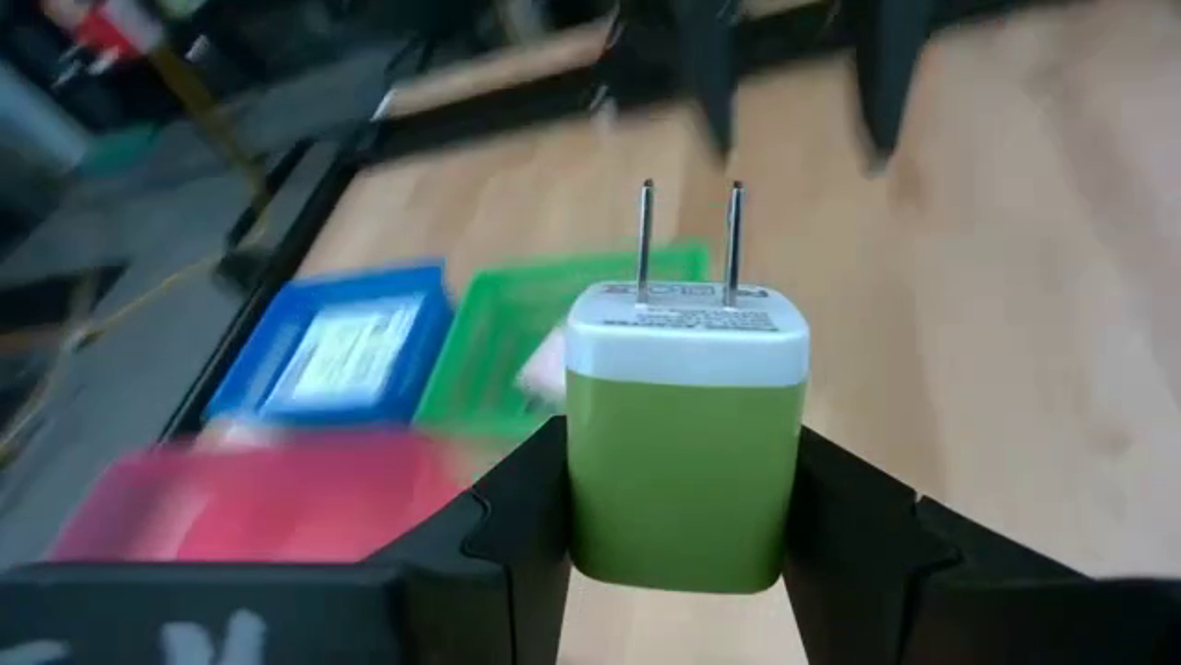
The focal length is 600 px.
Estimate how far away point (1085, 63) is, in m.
0.384
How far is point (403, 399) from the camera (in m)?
0.365
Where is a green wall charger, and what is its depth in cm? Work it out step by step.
Pixel: (687, 453)
Opposite edges: (567, 396), (803, 396)
Size in pixels = 803 - 567 = 236 px
Actual size ≈ 3.1 cm
Distance from the camera = focal length · actual size / size in pixels = 600 · 3.1 / 236 = 7.9 cm
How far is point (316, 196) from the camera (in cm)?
62.6
